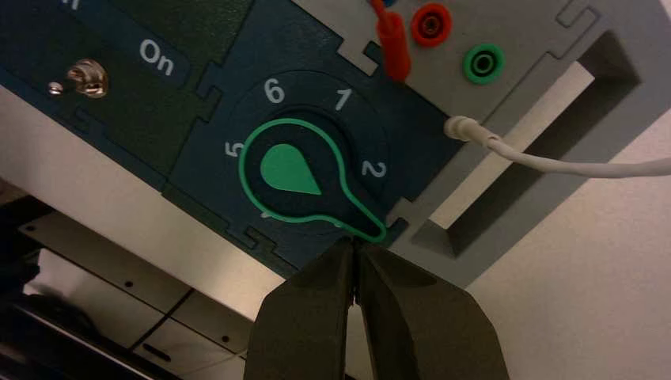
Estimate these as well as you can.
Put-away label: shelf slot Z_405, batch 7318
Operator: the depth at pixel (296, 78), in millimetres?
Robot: 136
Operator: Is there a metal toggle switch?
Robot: Yes, at the left.
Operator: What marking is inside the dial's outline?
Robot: There is a solid green teardrop shape inside the outline.
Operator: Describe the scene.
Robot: A dark gripper is positioned near a control panel with a numbered dial, a toggle switch, and red and green round sockets. A red plug and a pale cable are also on the panel. Light-coloured panels are visible in the dim background.
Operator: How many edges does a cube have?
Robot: Twelve edges
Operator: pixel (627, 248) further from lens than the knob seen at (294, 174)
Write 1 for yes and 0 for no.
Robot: 1
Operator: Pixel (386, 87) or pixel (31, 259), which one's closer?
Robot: pixel (386, 87)
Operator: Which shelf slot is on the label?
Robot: The shelf slot is Z_405.
